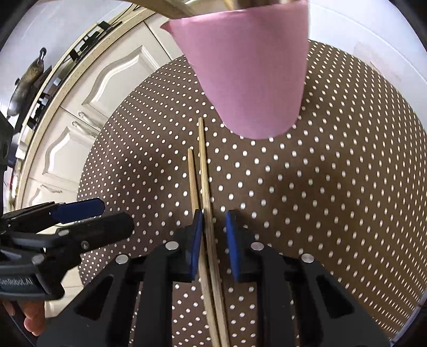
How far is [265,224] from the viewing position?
0.349 ft

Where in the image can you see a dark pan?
[26, 80]

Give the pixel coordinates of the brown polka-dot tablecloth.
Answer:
(333, 200)

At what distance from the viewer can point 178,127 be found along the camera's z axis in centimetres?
16.3

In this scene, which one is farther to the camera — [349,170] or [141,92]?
[141,92]

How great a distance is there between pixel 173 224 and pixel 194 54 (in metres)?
0.125

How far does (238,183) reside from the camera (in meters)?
0.124

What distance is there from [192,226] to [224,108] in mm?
81

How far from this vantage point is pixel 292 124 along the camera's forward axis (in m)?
0.122

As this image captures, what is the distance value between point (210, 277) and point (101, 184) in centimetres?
17.6

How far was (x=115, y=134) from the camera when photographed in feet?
0.660

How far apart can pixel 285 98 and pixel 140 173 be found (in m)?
0.150

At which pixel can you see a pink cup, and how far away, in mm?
(251, 75), 69 mm

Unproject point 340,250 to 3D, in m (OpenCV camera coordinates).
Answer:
(0.093, 0.055, 0.083)

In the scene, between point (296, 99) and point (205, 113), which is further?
point (205, 113)

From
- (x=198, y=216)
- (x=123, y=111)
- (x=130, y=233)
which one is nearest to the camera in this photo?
(x=130, y=233)

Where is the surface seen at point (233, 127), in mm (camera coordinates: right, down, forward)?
(16, -39, 130)

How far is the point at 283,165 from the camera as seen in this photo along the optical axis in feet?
0.377

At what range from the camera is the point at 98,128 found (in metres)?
0.515

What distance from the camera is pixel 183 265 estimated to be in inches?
2.58
